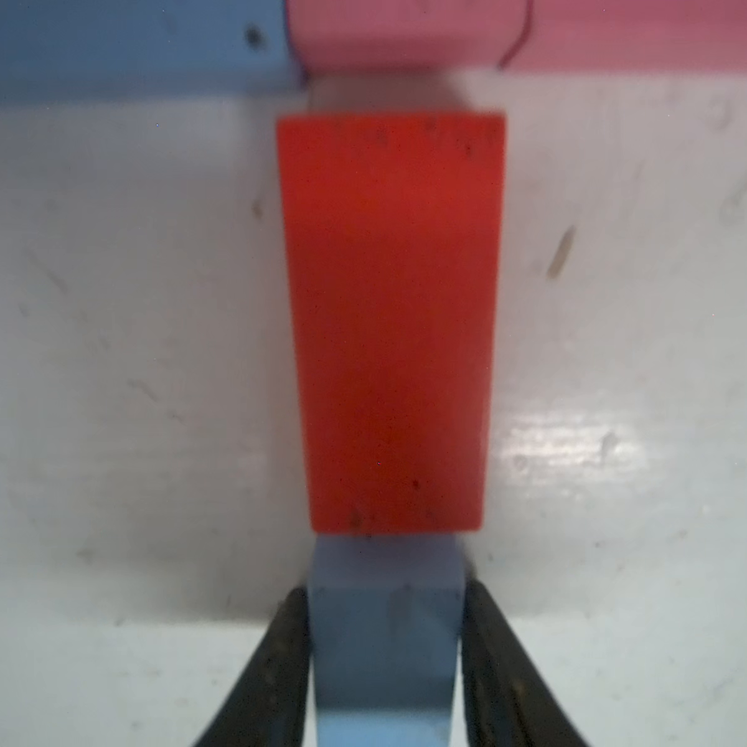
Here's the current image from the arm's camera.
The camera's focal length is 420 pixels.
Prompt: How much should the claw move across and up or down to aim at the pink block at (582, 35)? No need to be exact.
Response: I'd say 1in to the right and 4in up.

